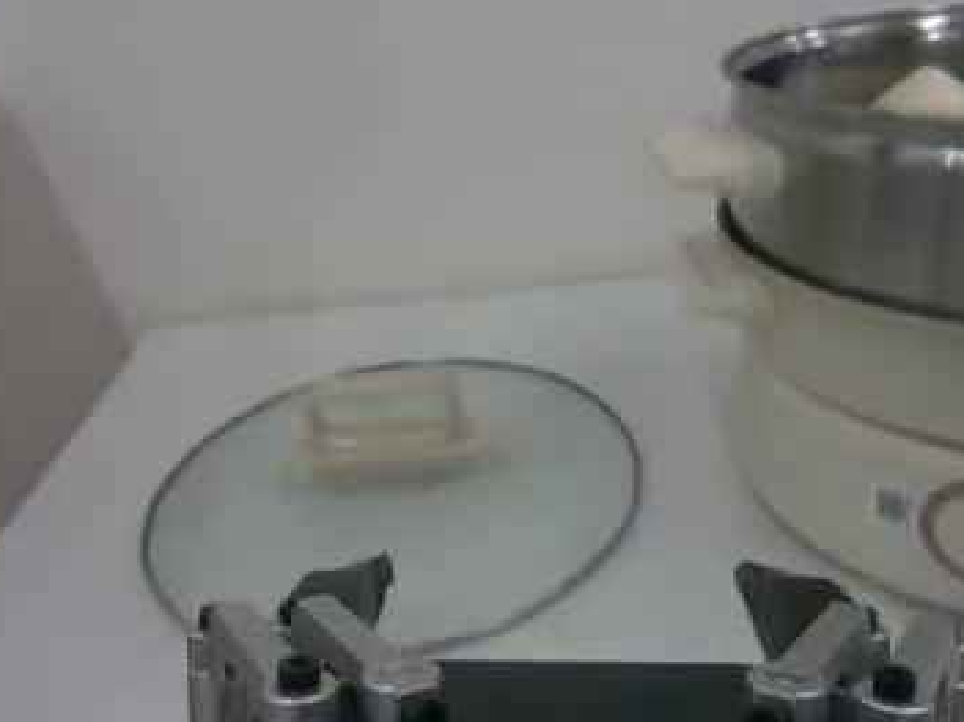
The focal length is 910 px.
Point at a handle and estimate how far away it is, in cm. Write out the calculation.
Position in the image: (712, 160)
Edges: (655, 157), (781, 157)
Size in the image = 781 − 655 = 126 px
Real size ≈ 5.5 cm
Depth = focal length × real size ÷ size in the image = 910 × 5.5 ÷ 126 = 39.7 cm
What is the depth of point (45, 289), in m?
0.74
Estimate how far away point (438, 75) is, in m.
0.67
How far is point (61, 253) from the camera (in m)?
0.72
